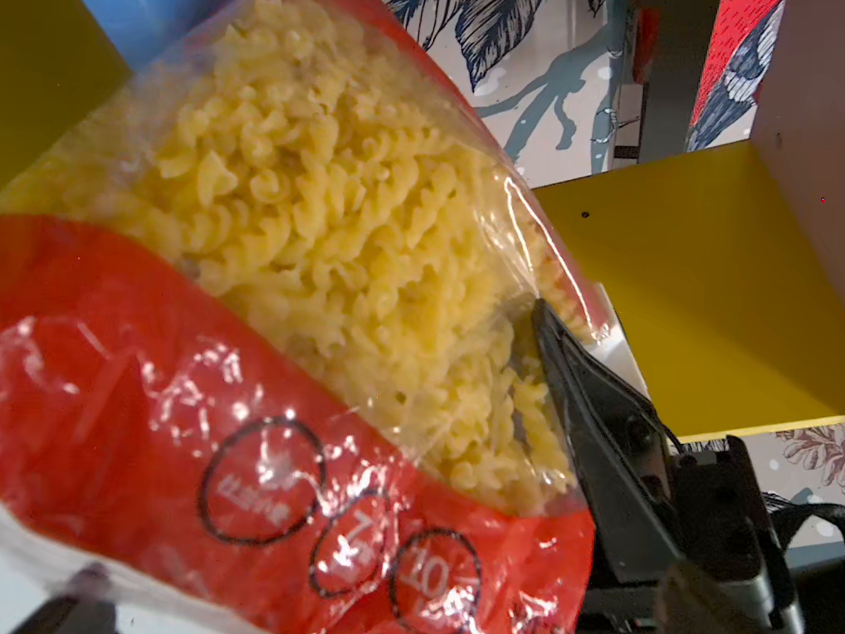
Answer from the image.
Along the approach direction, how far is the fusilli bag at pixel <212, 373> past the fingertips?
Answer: 1.2 centimetres
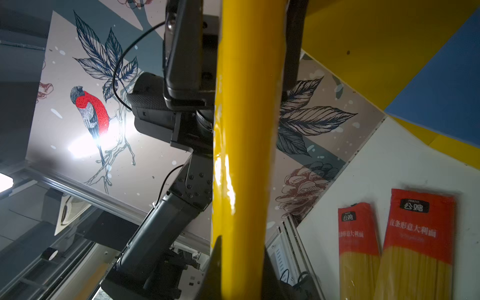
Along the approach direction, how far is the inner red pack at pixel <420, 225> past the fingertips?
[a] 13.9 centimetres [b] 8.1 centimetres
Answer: [a] 13.9 centimetres
